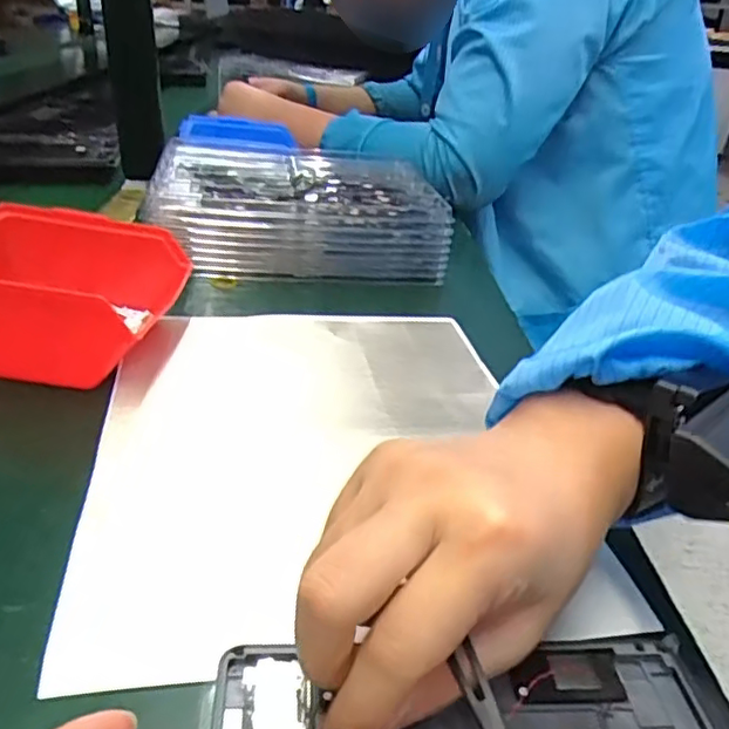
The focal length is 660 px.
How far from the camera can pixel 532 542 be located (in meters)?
0.194

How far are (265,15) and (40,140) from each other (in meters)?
0.894

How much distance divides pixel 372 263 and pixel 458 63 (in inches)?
13.85

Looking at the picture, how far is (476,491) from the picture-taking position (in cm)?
20.2

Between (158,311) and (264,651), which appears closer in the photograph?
(264,651)

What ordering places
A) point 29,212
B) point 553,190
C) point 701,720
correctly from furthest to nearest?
point 553,190, point 29,212, point 701,720

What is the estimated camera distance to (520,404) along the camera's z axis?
276 millimetres

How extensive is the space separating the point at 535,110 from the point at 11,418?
69.4cm

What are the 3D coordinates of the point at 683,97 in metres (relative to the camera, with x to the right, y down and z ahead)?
(0.438, -0.365, 0.909)

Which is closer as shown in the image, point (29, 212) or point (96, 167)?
point (29, 212)

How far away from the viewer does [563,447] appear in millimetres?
252

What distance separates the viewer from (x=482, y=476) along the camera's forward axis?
0.701 ft

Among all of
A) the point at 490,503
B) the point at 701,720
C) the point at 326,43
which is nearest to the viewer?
the point at 490,503

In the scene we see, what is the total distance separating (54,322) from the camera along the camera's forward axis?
365 mm

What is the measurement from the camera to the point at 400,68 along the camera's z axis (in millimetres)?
1379

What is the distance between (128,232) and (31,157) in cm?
45.9

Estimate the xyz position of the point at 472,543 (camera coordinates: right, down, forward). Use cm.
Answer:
(3.1, 5.1, 19.0)

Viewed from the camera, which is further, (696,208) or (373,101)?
(373,101)

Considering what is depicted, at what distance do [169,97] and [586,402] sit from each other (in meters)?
1.504

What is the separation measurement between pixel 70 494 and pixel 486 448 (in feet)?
0.650

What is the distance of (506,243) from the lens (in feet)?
2.870

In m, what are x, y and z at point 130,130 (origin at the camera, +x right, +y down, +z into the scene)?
(-0.246, -0.246, 0.697)

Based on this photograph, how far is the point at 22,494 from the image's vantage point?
0.310 meters
